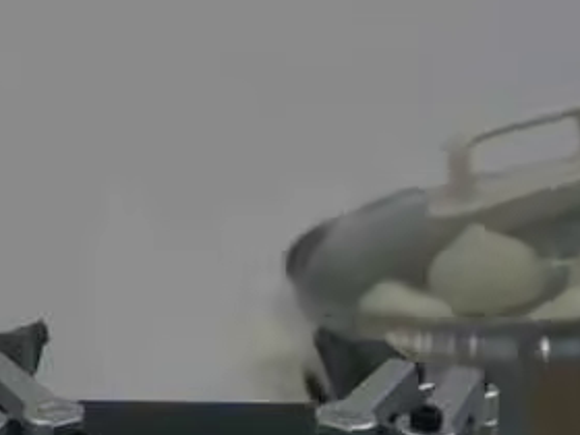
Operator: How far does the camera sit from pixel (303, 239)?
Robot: About 18.6 inches.
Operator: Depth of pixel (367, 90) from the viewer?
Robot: About 28.8 inches.
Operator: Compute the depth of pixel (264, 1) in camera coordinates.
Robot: About 27.2 inches.
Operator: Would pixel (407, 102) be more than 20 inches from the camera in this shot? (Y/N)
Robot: Y.
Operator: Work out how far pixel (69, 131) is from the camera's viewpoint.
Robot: About 26.3 inches.
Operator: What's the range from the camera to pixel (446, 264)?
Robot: About 20.4 inches.
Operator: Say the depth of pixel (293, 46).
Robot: About 27.8 inches.
